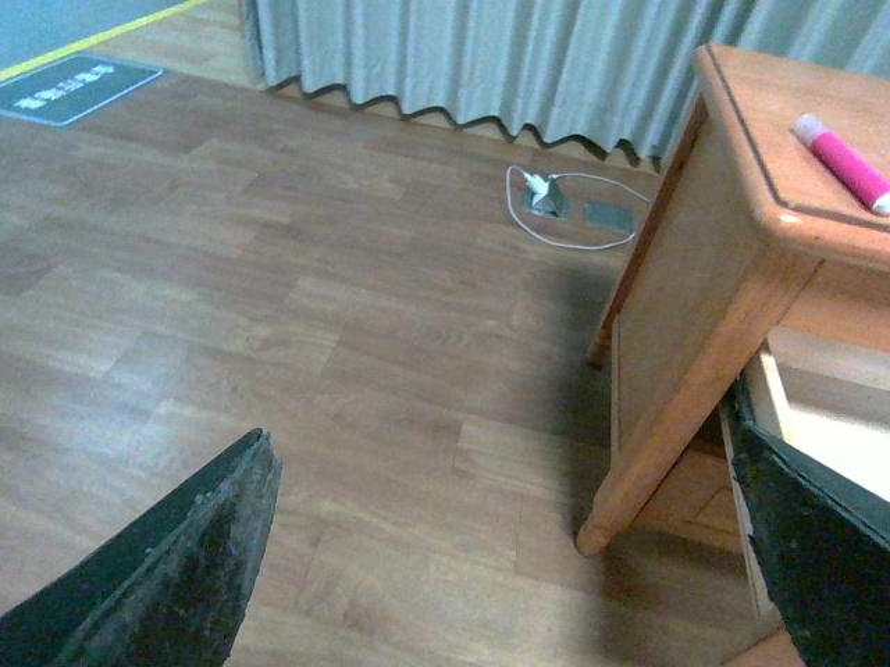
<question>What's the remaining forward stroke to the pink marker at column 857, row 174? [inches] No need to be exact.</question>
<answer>12 in.</answer>
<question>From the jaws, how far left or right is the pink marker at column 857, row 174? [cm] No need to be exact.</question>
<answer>27 cm right.</answer>
